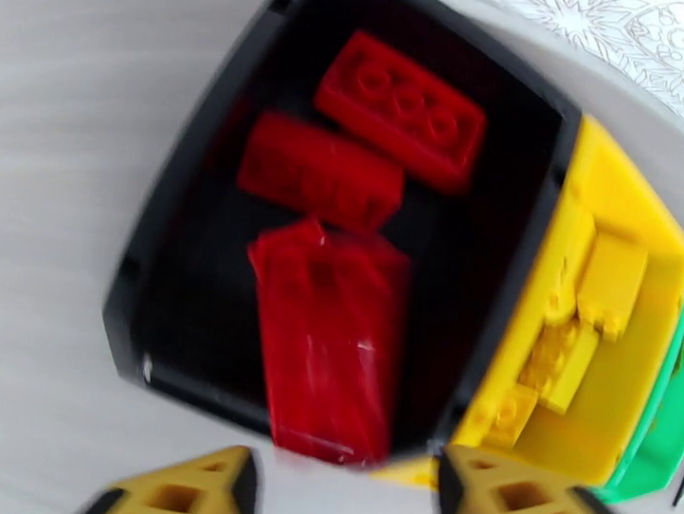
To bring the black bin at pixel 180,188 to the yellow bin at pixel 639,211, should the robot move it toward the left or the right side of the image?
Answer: Right.
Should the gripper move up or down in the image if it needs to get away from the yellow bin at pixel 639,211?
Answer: Down.
